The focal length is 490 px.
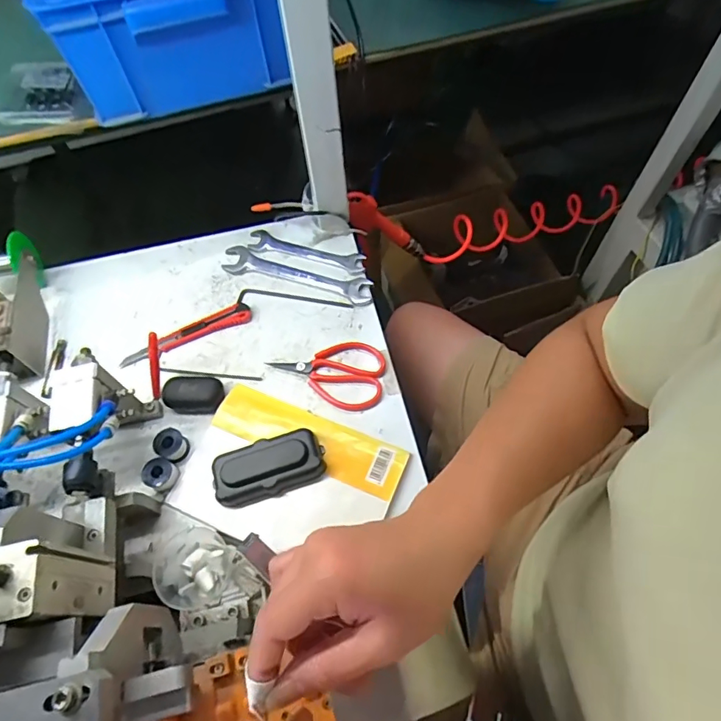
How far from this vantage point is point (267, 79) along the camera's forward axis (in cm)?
55.1

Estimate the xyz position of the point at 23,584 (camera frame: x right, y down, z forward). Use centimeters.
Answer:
(-19.3, 12.8, 27.9)

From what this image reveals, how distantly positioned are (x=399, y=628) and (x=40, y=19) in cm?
58.7

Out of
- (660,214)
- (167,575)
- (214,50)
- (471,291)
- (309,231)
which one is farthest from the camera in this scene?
(471,291)

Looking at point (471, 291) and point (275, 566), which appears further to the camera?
point (471, 291)

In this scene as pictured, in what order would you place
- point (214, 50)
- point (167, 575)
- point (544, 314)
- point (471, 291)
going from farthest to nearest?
point (471, 291) → point (544, 314) → point (214, 50) → point (167, 575)

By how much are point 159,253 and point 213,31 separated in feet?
0.863

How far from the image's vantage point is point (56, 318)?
0.599 metres

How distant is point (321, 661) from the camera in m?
0.243

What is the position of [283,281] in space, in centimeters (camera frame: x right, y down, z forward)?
(-9.5, -9.8, 60.4)

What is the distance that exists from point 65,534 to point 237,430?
18.3 cm

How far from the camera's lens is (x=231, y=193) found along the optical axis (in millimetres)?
1168

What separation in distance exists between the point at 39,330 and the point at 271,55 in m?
0.416

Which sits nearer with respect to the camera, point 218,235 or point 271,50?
point 271,50

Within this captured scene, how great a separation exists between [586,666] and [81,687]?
28.8 cm

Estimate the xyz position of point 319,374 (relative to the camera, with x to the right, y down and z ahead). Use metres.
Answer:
(-0.045, 0.015, 0.539)

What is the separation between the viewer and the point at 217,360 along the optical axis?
1.827 feet

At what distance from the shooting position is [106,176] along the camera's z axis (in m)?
1.202

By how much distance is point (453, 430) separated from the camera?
65.4cm

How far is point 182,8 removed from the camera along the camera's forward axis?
0.461 m

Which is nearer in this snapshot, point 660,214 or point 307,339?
point 307,339

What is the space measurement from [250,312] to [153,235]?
0.876 meters

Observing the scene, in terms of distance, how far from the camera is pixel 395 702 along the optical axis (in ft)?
0.935
